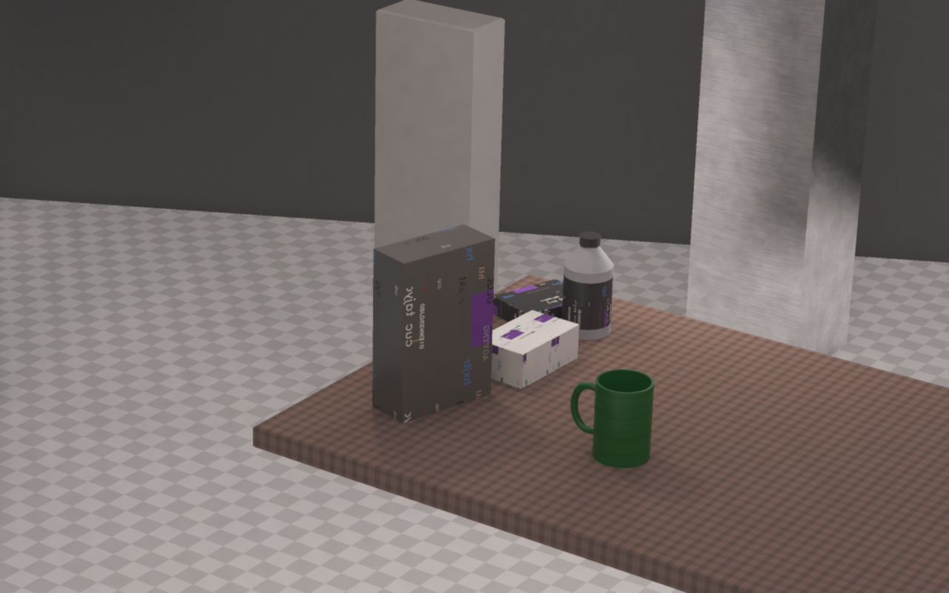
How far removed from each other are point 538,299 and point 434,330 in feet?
1.221

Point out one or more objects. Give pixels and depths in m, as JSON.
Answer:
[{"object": "mug", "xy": [619, 416], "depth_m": 2.978}, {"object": "bottle", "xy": [588, 288], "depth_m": 3.344}]

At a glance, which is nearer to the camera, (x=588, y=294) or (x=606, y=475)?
(x=606, y=475)

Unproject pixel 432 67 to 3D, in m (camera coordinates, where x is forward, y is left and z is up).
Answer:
(4.574, 0.080, 0.438)

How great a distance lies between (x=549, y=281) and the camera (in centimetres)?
349.8

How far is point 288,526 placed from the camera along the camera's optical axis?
4.705 metres

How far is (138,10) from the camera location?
6.122 meters

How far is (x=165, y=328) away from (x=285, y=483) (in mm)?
848

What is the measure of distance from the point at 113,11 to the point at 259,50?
39.0 cm

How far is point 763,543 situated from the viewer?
2829mm

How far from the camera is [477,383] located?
317.5cm

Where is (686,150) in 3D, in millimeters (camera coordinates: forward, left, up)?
(6071, -537, 371)

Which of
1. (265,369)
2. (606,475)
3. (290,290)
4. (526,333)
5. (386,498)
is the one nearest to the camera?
(606,475)

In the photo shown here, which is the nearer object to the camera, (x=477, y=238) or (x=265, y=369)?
(x=477, y=238)

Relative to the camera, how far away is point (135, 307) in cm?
570.5

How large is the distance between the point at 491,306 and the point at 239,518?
1713 mm

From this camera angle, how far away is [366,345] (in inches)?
217.72

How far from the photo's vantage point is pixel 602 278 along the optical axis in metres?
3.343
